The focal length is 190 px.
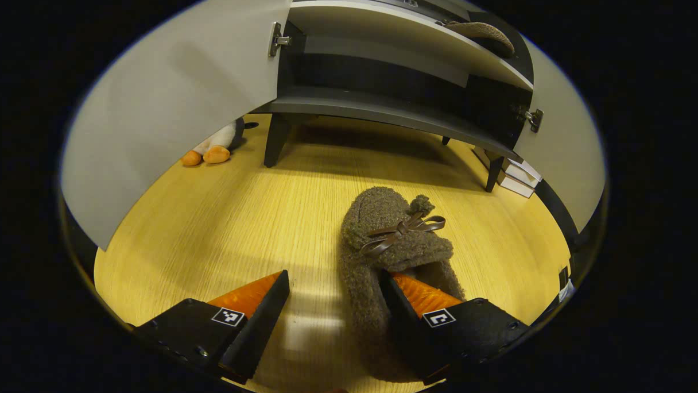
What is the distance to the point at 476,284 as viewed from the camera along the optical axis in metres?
0.16

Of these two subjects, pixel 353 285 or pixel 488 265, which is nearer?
pixel 353 285

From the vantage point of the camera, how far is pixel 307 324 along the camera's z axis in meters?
0.12

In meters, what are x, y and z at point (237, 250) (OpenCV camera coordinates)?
(-0.116, 0.065, 0.160)

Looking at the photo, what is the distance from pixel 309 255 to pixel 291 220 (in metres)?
0.05

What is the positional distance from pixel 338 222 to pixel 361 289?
0.346ft

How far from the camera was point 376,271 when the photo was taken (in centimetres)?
13.1

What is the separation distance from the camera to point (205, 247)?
0.492 feet

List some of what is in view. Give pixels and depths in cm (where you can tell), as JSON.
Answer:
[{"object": "slipper", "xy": [388, 239]}, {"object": "cabinet", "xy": [376, 107], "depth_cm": 27.3}, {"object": "floor", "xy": [216, 228], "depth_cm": 17.2}]

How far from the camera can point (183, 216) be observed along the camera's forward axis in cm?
17.0

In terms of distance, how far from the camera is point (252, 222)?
0.624 ft

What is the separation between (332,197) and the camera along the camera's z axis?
0.24 m

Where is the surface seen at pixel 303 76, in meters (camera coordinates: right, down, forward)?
(-0.112, -0.354, 0.368)

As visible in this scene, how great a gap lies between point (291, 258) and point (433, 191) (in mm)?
249

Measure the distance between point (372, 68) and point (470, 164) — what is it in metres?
0.38

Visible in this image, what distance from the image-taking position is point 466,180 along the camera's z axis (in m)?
0.34

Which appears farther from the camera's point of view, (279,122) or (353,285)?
(279,122)

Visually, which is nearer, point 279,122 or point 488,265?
point 488,265
